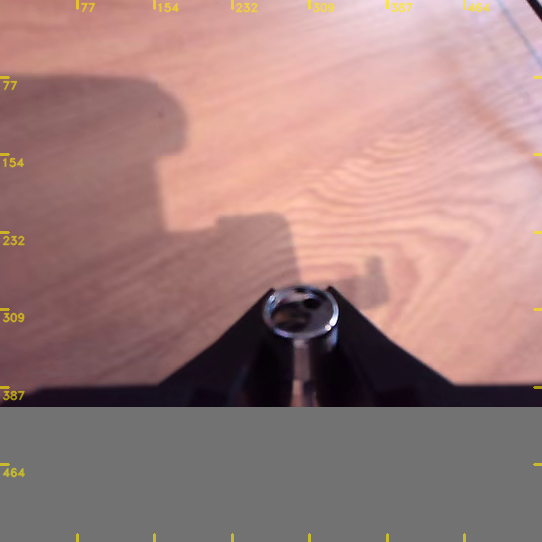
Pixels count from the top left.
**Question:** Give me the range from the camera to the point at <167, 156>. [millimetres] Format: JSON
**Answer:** {"estimate_mm": 177}

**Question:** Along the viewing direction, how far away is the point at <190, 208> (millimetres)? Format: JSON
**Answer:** {"estimate_mm": 175}

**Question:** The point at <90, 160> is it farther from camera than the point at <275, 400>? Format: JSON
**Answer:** {"estimate": true}

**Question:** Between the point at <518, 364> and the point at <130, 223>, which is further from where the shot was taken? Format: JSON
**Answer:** {"estimate": "point at <518, 364>"}

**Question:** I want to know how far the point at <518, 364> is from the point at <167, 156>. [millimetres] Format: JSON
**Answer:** {"estimate_mm": 183}

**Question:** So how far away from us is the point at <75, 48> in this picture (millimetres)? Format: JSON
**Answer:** {"estimate_mm": 177}

